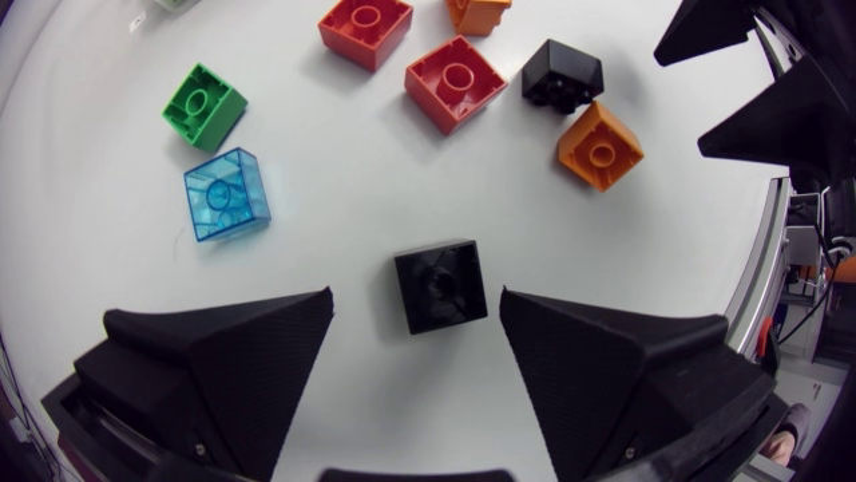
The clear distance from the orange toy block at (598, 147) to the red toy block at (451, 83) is 3.7cm.
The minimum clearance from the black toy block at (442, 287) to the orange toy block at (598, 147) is 6.0cm.
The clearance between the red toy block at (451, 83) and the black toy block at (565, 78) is 1.4cm.
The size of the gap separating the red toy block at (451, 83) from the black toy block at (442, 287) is 4.6cm.
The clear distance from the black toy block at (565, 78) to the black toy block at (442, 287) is 7.4cm.
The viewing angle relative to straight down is 8 deg.
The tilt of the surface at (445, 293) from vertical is 85 deg.
